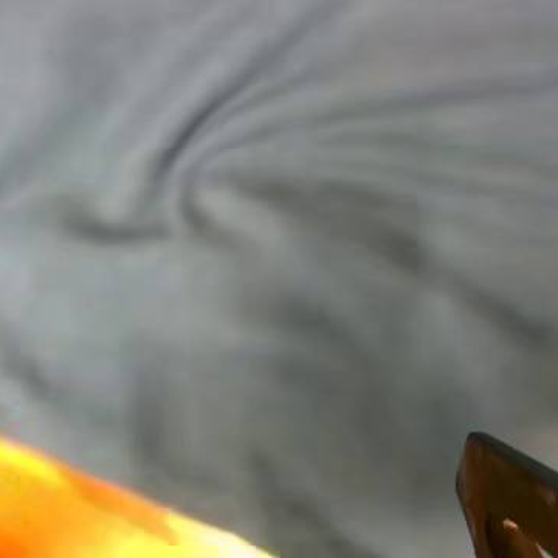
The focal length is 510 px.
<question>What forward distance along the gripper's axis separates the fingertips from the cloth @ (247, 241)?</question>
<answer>4.3 in</answer>
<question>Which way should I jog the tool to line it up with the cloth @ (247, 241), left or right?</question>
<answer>right</answer>
